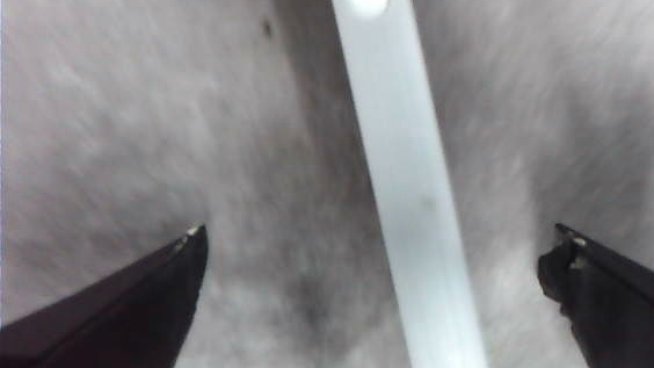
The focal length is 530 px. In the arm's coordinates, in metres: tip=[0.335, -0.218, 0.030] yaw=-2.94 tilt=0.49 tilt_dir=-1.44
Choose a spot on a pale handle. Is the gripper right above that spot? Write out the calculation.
Pale handle: pixel (394, 150)
Going straight down, the gripper lands at: (381, 259)
Error right in the image ≈ 0.002 m
Error up in the image ≈ 0.027 m
Image right, in the arm's axes = (cos(yaw), sin(yaw)) = (cos(-2.94), sin(-2.94)) = (-0.980, -0.200)
Image up, in the arm's axes = (-sin(yaw), cos(yaw)) = (0.200, -0.980)
Move = error right × image right + error up × image up = 0.002 × (-0.980, -0.200) + 0.027 × (0.200, -0.980) = (0.003, -0.027) m
Target = tip + move = (0.335, -0.218) + (0.003, -0.027) = (0.338, -0.245) m
Length of the move = √(0.003² + (-0.027)²) = 0.027 m
Lined up (within 0.02 m)? 0.027 ≥ 0.02, so no
